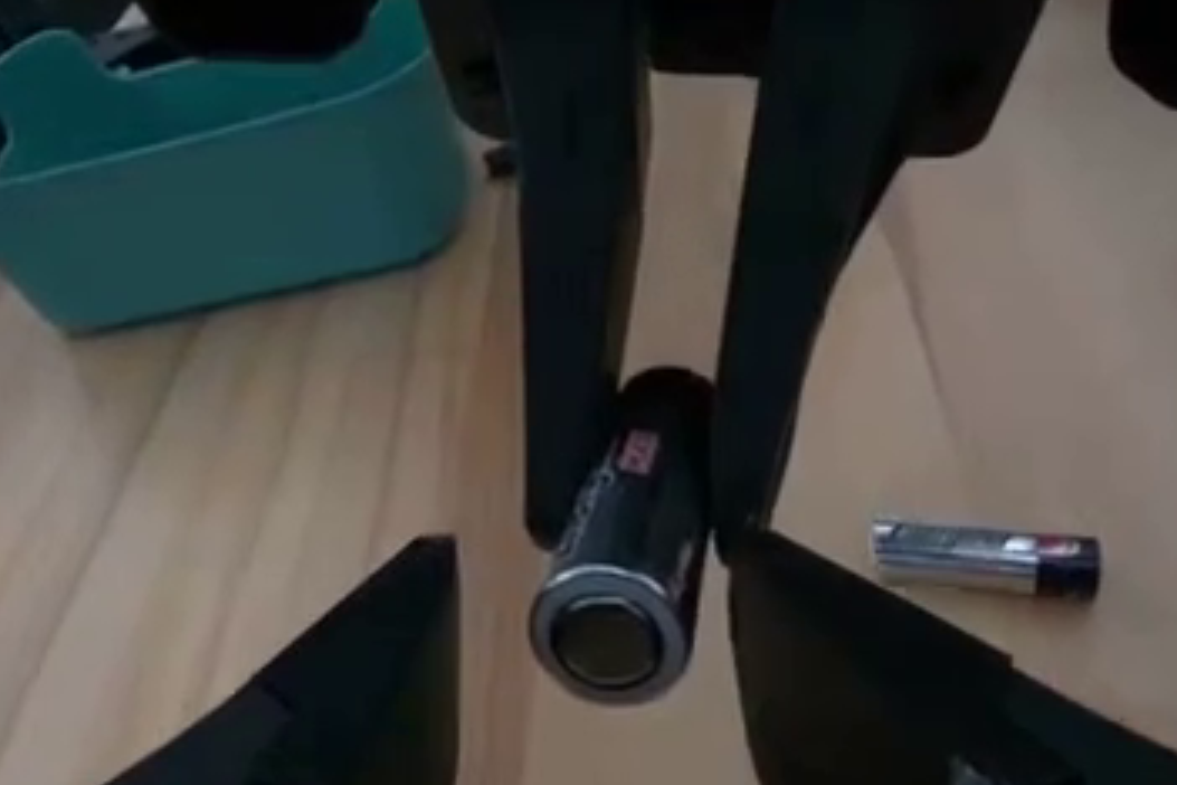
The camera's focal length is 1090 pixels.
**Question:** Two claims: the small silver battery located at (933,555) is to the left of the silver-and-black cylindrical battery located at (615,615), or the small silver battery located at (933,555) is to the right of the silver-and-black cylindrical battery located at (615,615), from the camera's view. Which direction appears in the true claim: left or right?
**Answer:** right

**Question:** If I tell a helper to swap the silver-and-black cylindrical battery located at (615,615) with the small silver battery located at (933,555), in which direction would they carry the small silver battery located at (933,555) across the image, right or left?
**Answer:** left

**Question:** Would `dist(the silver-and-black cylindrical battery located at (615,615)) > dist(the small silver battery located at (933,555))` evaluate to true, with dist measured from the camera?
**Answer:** no

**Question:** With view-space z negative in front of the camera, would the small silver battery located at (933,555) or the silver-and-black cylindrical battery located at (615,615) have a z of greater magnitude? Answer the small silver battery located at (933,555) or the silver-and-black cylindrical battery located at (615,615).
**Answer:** the small silver battery

